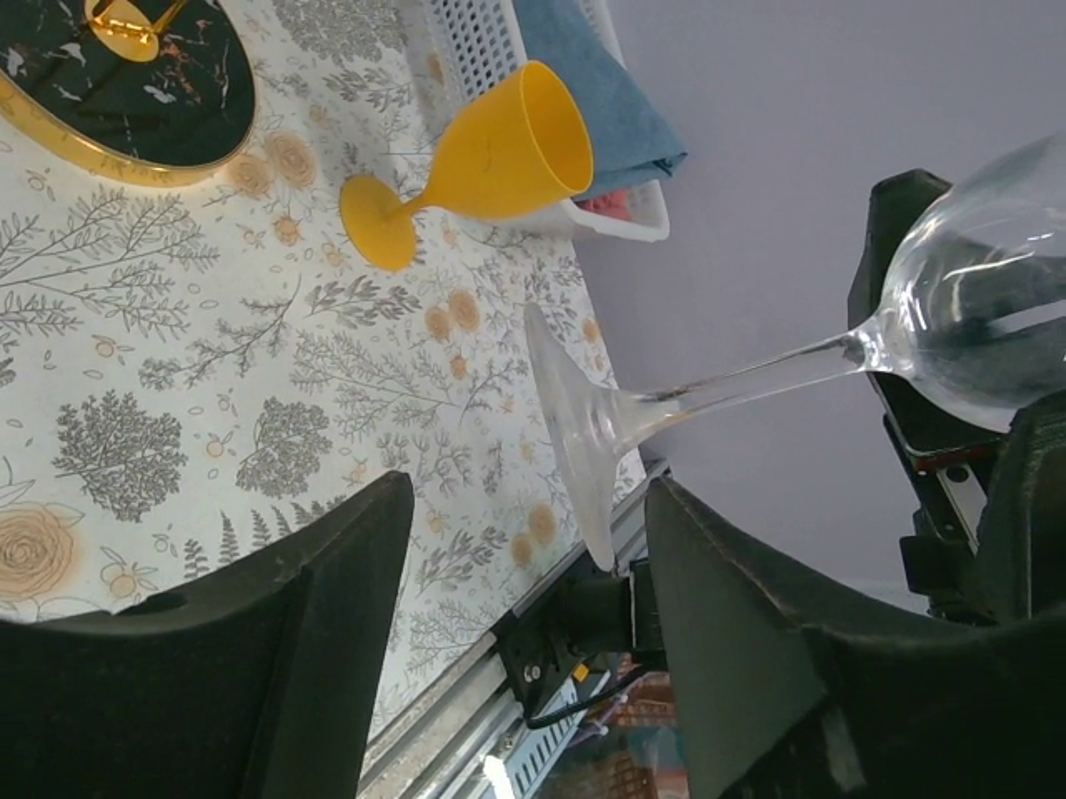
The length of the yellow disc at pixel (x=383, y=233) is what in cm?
Looks like 7.4 cm.
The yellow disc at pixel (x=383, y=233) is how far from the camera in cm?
Maybe 49.4 cm.
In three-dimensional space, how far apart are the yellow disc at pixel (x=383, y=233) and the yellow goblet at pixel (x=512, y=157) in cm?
Just about 15.0 cm.
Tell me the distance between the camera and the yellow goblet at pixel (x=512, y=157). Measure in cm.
38.6 cm or so.
